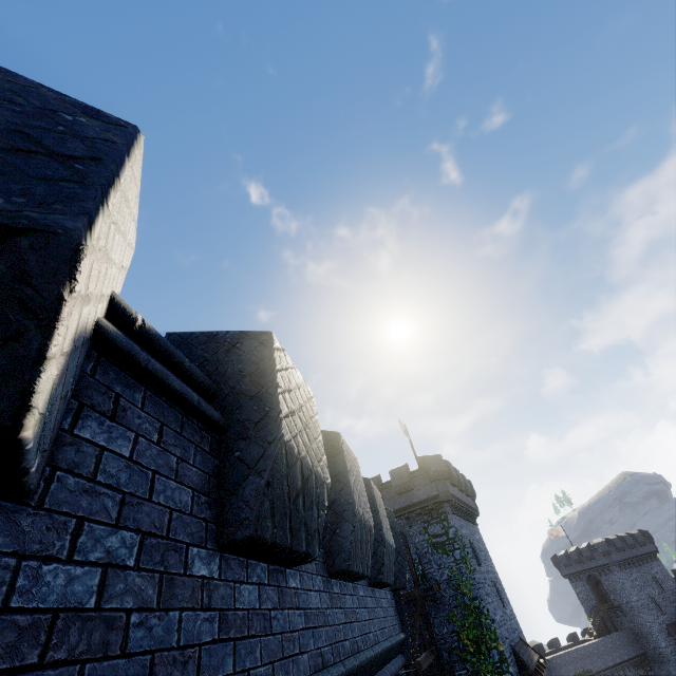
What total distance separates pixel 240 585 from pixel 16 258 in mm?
2361

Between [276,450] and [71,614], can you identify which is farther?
[276,450]

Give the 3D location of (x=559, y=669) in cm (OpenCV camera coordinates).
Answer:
(2803, 4194, 4281)

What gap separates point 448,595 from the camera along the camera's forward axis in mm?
21609

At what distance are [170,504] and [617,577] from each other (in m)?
72.9

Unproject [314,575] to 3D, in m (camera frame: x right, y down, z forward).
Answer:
(-0.26, 2.61, 3.72)

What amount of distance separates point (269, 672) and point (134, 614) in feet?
4.70

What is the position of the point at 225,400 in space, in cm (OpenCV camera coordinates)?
(-97, 54, 292)

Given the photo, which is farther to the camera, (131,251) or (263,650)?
(131,251)

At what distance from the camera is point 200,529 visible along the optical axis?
6.95 feet

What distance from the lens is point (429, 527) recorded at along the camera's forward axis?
24062 millimetres

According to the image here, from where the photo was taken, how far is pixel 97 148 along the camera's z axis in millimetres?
1574

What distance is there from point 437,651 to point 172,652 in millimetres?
26119

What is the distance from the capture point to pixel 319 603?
3.60 metres

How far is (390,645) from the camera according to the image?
5879 millimetres

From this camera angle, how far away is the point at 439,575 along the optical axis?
880 inches

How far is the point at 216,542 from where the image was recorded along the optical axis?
7.30ft

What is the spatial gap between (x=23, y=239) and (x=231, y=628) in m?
2.38

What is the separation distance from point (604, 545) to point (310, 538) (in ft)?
231

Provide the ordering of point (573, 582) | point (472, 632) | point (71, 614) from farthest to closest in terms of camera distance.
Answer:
point (573, 582)
point (472, 632)
point (71, 614)

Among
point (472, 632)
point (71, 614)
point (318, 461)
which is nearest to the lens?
point (71, 614)

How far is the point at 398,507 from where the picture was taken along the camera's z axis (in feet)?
82.9

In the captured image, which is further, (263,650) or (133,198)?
(263,650)
